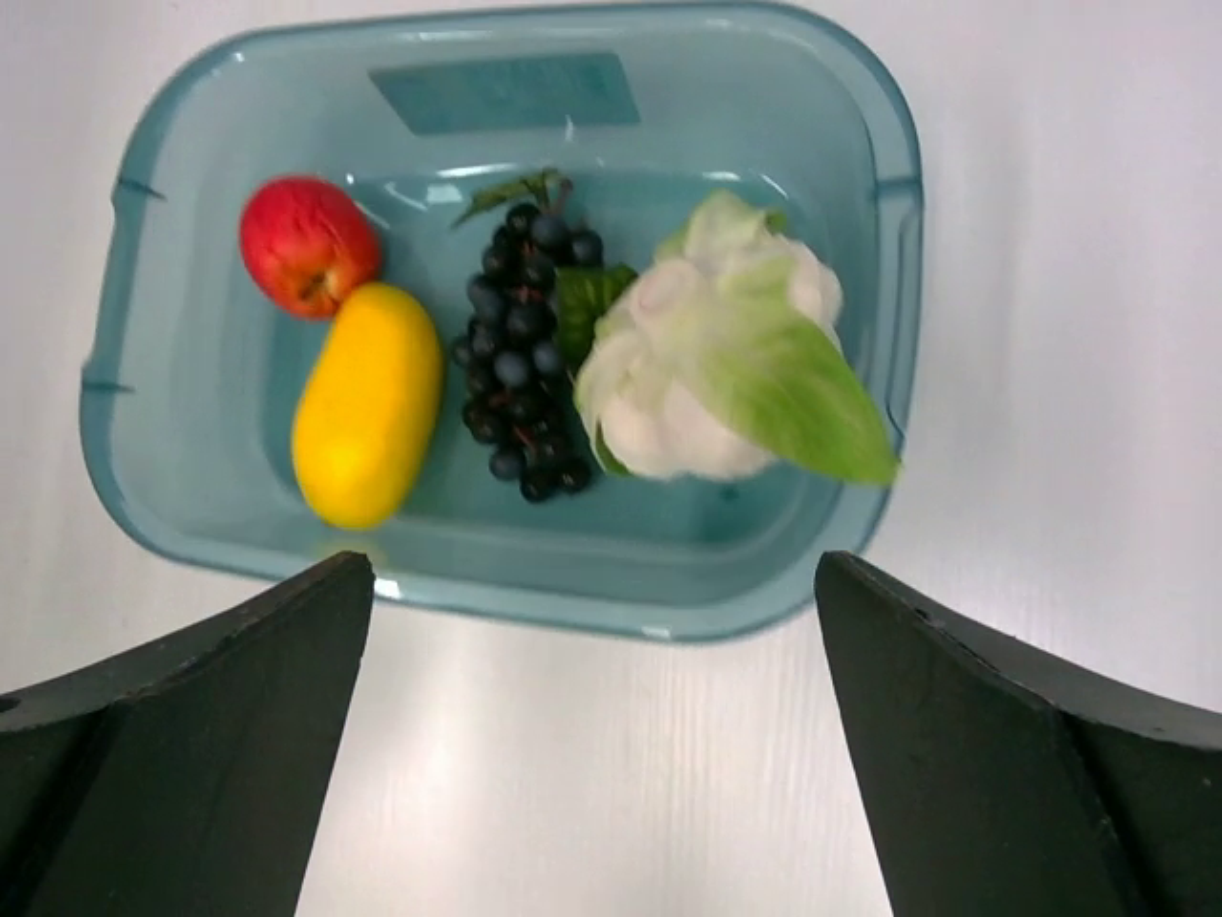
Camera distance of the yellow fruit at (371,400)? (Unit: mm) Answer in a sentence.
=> Along the camera's viewing axis, the yellow fruit at (371,400) is 346mm out.
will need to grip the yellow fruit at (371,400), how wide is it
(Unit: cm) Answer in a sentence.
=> Measured across, the yellow fruit at (371,400) comes to 6.1cm.
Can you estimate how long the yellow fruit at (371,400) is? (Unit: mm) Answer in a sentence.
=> Judging from the image, the yellow fruit at (371,400) is about 117mm long.
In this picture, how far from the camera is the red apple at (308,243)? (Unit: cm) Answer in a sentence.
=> Measured from the camera, the red apple at (308,243) is 35.6cm away.
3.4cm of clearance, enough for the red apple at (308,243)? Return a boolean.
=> false
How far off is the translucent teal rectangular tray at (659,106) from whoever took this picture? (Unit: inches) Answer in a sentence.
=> The depth of the translucent teal rectangular tray at (659,106) is 13.3in.
